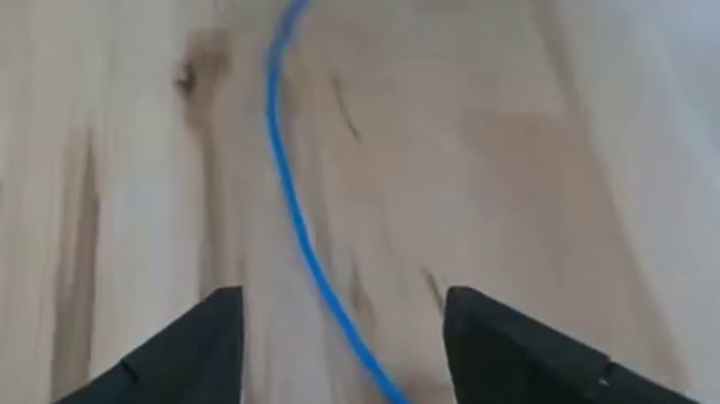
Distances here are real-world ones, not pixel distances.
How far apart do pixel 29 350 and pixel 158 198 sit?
50 millimetres

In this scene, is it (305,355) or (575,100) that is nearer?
(305,355)

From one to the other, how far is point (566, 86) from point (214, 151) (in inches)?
4.98

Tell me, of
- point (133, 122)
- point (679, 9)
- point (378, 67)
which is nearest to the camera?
point (133, 122)

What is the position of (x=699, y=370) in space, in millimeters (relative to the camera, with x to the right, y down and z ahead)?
(95, 48, 172)

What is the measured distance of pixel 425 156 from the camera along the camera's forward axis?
0.18 metres

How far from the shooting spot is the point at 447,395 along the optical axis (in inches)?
5.86

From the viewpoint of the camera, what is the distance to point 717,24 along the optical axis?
0.823ft

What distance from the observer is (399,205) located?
0.566ft

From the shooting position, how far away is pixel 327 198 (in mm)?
167

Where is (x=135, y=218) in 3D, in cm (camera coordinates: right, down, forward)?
(-6.1, 0.4, 15.0)

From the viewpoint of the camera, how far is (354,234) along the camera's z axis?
16.4 centimetres

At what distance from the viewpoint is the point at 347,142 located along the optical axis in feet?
0.59

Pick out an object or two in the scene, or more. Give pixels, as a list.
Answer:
- thin blue cable (294,207)

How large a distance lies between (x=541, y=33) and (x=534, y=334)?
0.542 ft

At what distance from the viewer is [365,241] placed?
6.45 inches

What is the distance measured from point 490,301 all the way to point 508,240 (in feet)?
0.27

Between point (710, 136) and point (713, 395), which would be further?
point (710, 136)
